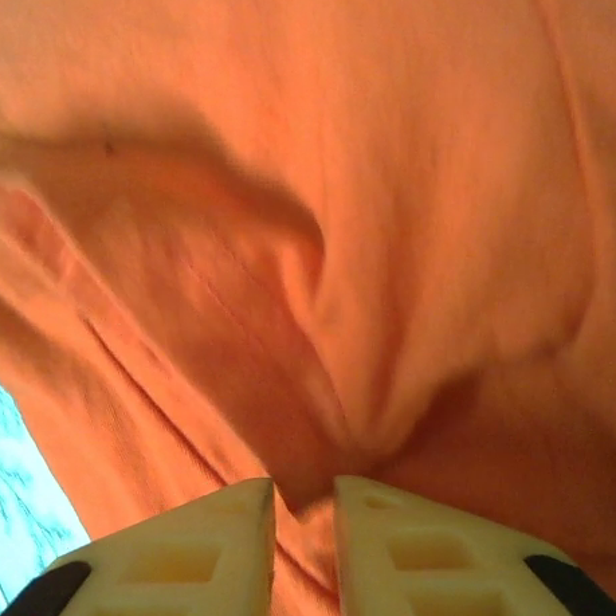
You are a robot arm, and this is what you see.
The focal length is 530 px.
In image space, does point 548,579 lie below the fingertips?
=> Yes
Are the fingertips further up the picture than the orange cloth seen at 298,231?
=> No
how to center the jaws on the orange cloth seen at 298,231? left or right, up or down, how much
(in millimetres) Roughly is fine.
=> Left 1 mm, up 42 mm
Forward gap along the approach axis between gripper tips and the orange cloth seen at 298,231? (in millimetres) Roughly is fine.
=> Approximately 25 mm
